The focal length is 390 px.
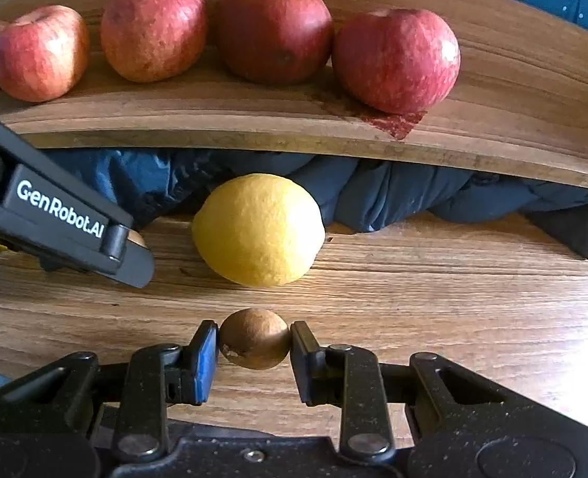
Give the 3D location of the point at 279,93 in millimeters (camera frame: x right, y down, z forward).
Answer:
(-7, -80, 205)

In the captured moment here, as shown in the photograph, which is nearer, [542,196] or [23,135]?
[23,135]

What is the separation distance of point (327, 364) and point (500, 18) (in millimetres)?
266

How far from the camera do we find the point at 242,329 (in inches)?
5.29

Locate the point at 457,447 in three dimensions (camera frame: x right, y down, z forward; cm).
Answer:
(2.8, 3.4, 5.4)

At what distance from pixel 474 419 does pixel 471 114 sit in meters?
0.202

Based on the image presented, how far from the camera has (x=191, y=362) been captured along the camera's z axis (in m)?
0.098

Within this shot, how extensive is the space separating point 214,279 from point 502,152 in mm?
174

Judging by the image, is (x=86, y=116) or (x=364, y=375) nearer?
(x=364, y=375)

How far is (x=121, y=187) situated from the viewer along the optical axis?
7.71 inches

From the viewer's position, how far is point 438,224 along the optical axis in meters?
0.245

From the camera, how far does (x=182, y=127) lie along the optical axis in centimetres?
18.0

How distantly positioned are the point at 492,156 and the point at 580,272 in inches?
5.03

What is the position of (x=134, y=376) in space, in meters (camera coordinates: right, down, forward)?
(-0.034, 0.030, 0.075)

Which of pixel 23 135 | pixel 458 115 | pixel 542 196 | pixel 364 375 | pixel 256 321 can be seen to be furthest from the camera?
pixel 542 196

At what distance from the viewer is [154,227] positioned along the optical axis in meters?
0.222

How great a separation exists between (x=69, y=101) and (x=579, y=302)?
1.144ft

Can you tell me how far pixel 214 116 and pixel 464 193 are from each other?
15.6 cm

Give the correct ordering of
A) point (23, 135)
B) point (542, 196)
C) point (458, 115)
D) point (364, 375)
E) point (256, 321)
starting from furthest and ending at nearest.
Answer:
point (542, 196), point (458, 115), point (23, 135), point (256, 321), point (364, 375)

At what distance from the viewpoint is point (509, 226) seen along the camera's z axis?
251mm

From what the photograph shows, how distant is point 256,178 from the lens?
0.585 feet

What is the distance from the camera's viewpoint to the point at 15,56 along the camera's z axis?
153 mm

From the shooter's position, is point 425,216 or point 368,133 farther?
point 425,216
